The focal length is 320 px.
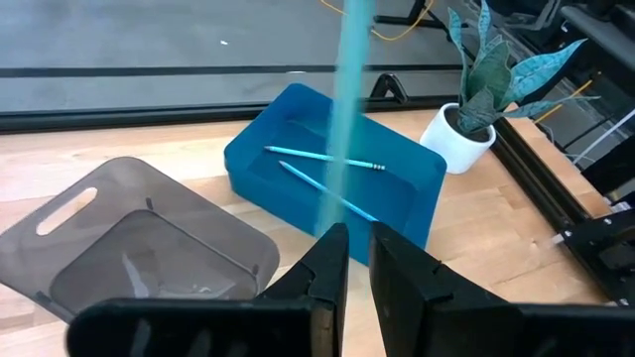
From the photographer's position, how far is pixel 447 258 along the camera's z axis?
0.440 metres

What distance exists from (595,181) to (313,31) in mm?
2247

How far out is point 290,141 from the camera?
0.492 metres

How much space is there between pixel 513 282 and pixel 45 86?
207.0 centimetres

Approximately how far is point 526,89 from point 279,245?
40.1 cm

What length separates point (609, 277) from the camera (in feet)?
1.509

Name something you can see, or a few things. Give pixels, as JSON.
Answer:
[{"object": "light blue stick", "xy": [346, 110]}, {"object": "clear grey bin", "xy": [150, 249]}]

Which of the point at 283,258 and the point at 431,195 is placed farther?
the point at 431,195

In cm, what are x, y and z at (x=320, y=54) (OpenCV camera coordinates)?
(0.5, -95.0, 237.4)

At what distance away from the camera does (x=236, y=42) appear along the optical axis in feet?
7.258

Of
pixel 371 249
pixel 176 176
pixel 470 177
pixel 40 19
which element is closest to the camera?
pixel 371 249

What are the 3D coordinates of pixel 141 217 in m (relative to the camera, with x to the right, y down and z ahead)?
(-0.206, 0.041, 0.367)

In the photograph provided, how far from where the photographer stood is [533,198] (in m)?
0.556

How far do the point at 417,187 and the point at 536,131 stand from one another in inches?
15.77

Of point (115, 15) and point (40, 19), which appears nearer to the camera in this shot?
point (40, 19)

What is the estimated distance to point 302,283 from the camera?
2.58 inches

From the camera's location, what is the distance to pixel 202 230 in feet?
1.163

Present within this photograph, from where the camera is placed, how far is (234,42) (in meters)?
2.206
